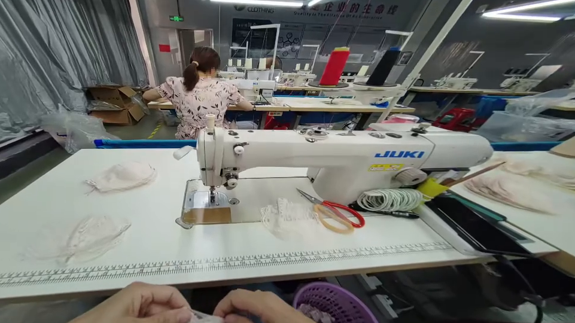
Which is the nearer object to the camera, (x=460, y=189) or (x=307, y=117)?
(x=460, y=189)

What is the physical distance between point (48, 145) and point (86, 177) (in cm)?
216.0

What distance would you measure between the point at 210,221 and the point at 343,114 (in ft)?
6.649

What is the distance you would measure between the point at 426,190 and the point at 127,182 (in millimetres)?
665

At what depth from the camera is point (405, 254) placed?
41.0 cm

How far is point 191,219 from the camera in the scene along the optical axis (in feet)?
1.108

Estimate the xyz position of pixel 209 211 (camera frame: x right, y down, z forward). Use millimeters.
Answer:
(-165, 144, 369)

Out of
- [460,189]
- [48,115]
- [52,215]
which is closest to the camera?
[52,215]

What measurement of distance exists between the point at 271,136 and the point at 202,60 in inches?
40.29

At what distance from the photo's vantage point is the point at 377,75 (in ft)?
2.041

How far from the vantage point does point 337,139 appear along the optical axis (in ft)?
1.205

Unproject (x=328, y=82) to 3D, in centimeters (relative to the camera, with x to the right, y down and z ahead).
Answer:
(10.2, -28.9, 58.7)

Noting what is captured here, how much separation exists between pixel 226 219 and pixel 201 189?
128 millimetres

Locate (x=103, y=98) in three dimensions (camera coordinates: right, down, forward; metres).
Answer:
(-2.442, -1.168, 1.980)

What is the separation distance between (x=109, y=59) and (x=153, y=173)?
370.8cm

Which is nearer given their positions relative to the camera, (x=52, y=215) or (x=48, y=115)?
(x=52, y=215)

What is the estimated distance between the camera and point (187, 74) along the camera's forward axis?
0.913m

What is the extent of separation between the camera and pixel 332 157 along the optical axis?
376mm

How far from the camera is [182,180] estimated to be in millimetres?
442

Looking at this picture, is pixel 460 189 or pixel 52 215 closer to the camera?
pixel 52 215

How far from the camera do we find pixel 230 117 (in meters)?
1.684

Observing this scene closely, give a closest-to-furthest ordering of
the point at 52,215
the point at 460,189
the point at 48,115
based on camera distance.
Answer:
the point at 52,215
the point at 460,189
the point at 48,115

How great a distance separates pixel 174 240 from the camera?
28.4 centimetres
